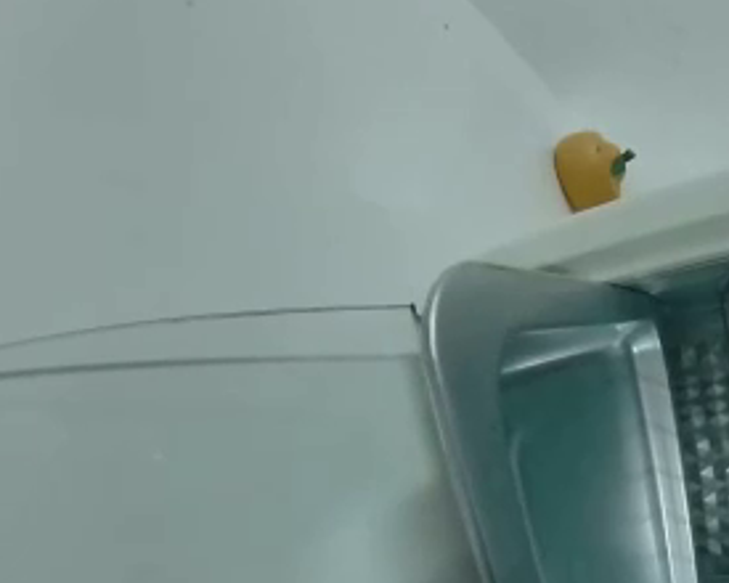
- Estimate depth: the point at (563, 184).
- 43.9 cm.
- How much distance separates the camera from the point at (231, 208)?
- 15.0 cm.
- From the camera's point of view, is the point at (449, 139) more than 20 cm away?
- Yes.
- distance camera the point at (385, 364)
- 17.1 cm.
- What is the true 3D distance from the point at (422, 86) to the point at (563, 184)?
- 25.2 cm.
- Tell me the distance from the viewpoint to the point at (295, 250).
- 16.3 cm.
